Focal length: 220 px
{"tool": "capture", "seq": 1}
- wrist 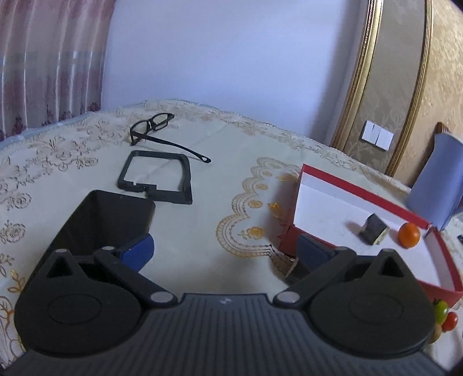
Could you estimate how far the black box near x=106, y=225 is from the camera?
170 mm.

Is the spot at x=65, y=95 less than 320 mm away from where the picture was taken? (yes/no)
No

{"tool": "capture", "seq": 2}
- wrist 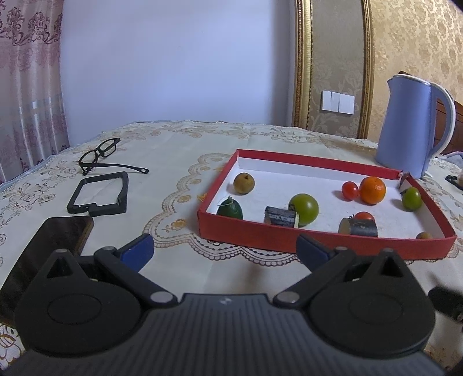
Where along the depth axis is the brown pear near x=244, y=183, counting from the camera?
Around 280 mm.

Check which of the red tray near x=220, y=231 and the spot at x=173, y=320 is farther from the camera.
The red tray near x=220, y=231 is further away.

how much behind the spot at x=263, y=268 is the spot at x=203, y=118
About 798 mm further away.

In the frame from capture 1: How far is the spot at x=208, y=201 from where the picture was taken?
Somewhere near 257 mm.

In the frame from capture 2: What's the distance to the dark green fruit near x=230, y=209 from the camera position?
Approximately 205 mm.

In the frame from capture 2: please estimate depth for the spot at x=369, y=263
Around 76 mm.

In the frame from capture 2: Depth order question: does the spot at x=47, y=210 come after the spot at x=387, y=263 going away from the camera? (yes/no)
Yes

